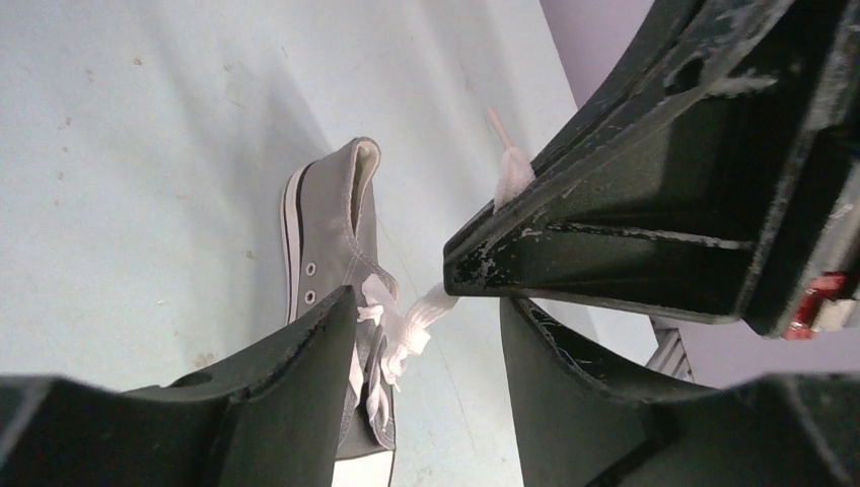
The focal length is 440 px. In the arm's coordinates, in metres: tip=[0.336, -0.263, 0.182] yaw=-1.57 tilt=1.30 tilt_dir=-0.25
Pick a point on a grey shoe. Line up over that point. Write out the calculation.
Grey shoe: pixel (327, 208)
Going straight down, the gripper lands at: (426, 296)
Offset right in the image ≈ 0.021 m, ignoring height (the point only appears left of the landing spot because of the viewpoint)
Offset up in the image ≈ 0.078 m
Image right, in the arm's axes = (cos(yaw), sin(yaw)) = (cos(-1.57), sin(-1.57)) = (0.001, -1.000)
Image up, in the arm's axes = (-sin(yaw), cos(yaw)) = (1.000, 0.001)
Move = offset right × image right + offset up × image up = 0.021 × (0.001, -1.000) + 0.078 × (1.000, 0.001) = (0.078, -0.021) m
Target = tip + move = (0.336, -0.263) + (0.078, -0.021) = (0.414, -0.284) m
Distance to move = √(0.078² + (-0.021)²) = 0.081 m
Lined up already (within 0.02 m)? 0.081 ≥ 0.02, so no
